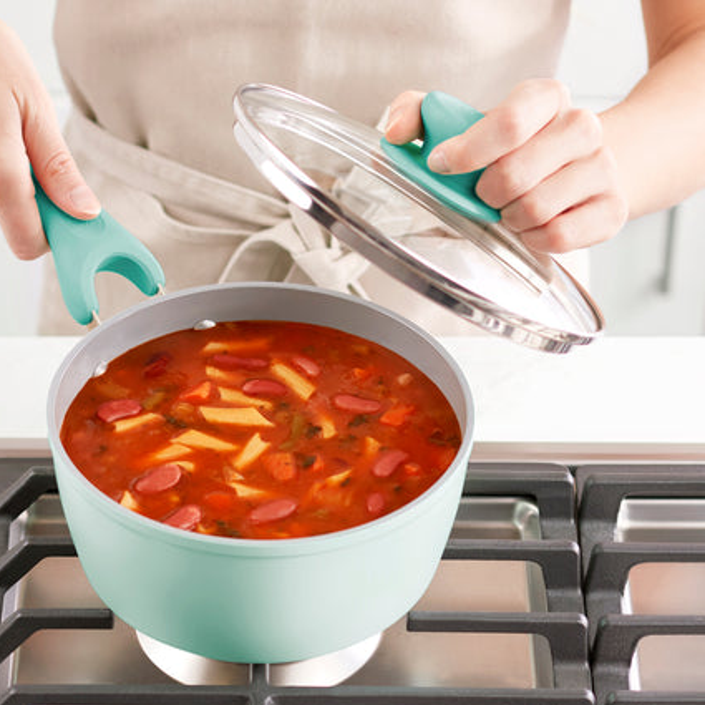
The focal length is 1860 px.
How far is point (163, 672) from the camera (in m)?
0.80
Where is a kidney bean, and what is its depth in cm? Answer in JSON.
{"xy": [239, 362], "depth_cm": 82.3}
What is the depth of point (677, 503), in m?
0.86
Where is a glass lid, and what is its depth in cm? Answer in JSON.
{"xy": [410, 219], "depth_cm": 77.8}
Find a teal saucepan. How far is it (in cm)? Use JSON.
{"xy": [244, 569], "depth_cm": 70.5}
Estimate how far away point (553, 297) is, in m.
0.78
